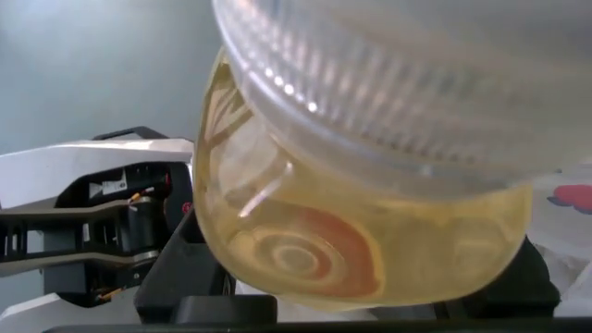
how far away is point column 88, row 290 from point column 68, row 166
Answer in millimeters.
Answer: 294
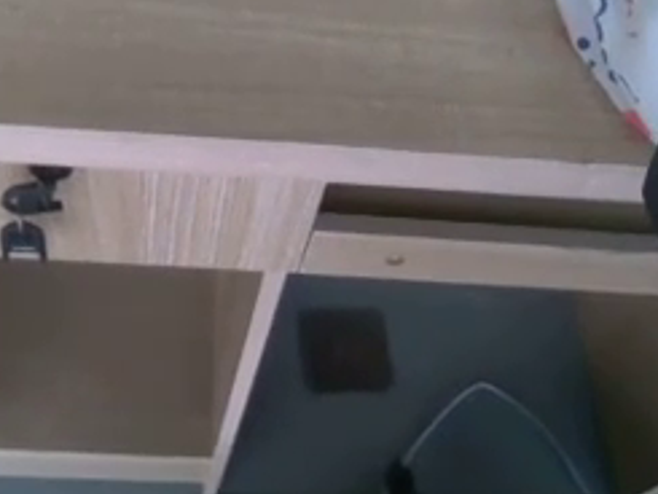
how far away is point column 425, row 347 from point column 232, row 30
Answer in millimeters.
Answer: 794
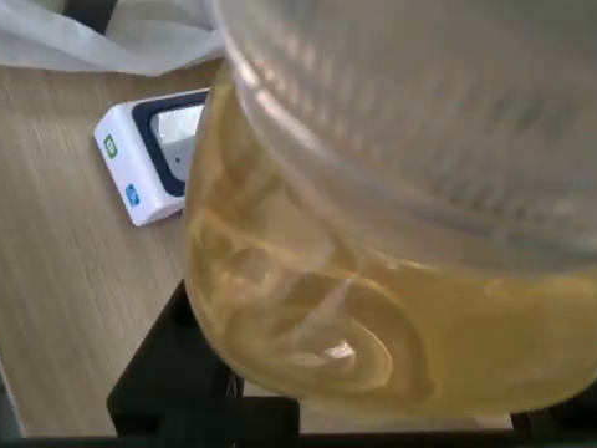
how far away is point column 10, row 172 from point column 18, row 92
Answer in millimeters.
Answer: 71
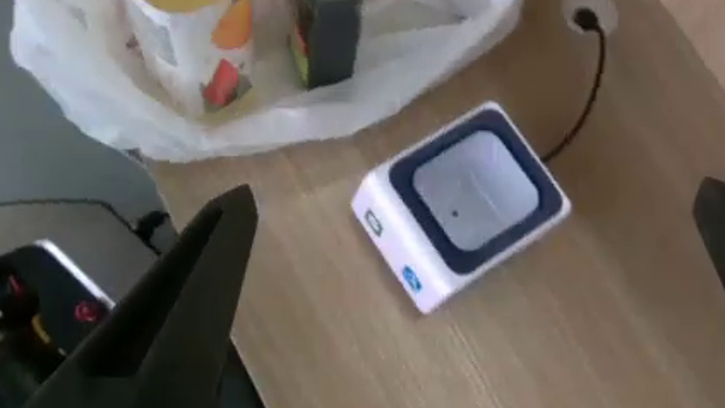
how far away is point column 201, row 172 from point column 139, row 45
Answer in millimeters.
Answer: 94
